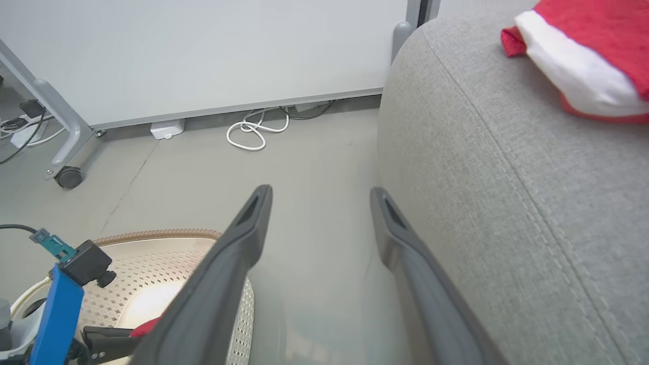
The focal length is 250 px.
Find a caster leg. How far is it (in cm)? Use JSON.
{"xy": [66, 175], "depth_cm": 65.3}
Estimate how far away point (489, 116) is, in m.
0.176
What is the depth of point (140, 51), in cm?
58.2
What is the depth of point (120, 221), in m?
0.581
